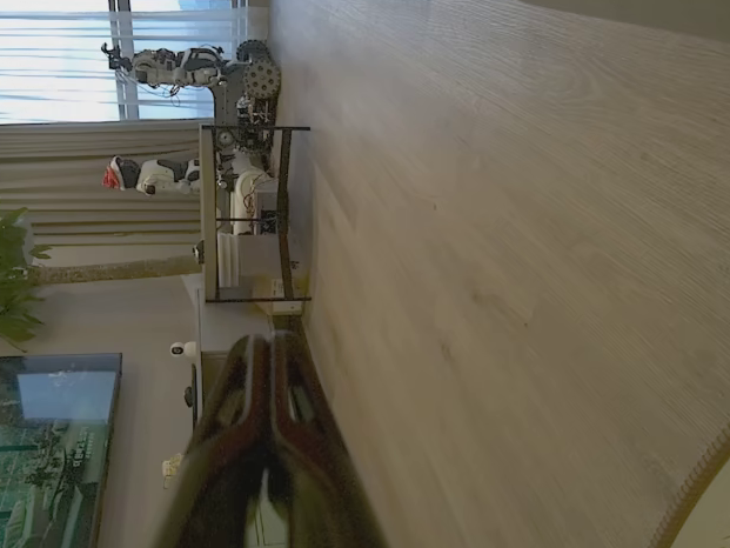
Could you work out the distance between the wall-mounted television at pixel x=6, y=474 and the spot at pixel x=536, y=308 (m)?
2.41
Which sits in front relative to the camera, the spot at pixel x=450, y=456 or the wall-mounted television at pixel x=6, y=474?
spot at pixel x=450, y=456
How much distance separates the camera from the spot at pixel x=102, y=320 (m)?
3.12
